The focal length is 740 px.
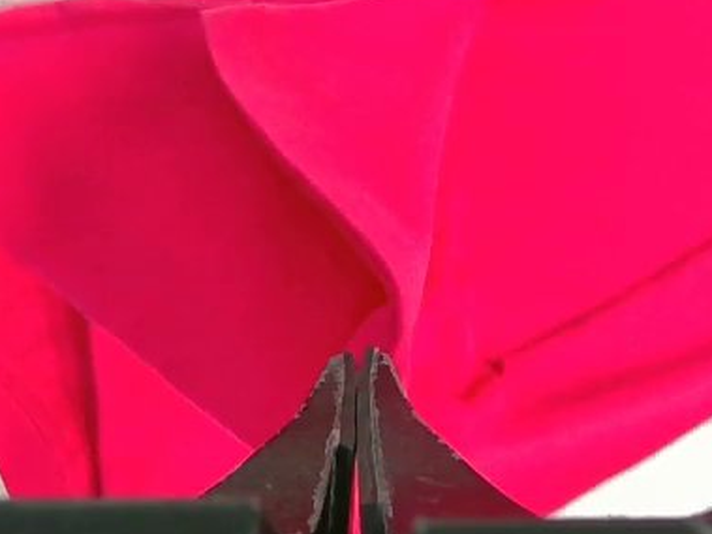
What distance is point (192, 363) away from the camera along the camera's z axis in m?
0.274

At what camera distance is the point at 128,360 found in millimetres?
274

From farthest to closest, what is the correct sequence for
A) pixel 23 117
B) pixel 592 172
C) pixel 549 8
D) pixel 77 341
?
pixel 592 172
pixel 549 8
pixel 77 341
pixel 23 117

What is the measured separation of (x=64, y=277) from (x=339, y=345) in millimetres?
104

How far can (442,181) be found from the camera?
32.8 cm

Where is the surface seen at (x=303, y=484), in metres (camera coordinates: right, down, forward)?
(-0.006, 0.025, 0.083)

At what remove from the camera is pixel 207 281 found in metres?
0.269

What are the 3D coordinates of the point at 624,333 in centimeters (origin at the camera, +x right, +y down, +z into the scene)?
(14.4, 3.6, 39.3)

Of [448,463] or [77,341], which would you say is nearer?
[448,463]

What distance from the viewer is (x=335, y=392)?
120mm

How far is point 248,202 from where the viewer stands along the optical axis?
0.271m

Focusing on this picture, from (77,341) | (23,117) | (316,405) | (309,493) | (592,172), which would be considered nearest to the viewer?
(309,493)

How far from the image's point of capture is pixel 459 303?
0.344 m

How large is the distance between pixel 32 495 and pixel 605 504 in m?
0.308

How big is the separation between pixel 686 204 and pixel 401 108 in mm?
194

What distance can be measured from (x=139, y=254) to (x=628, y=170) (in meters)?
0.251

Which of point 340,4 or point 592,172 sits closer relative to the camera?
point 340,4

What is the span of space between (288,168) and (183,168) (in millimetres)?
38

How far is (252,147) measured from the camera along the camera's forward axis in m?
0.270

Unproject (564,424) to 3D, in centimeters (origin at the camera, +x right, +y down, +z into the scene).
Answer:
(10.9, 8.2, 38.1)

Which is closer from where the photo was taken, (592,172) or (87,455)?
(87,455)

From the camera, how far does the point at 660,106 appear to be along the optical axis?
14.99 inches

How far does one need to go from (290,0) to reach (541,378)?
21.6cm
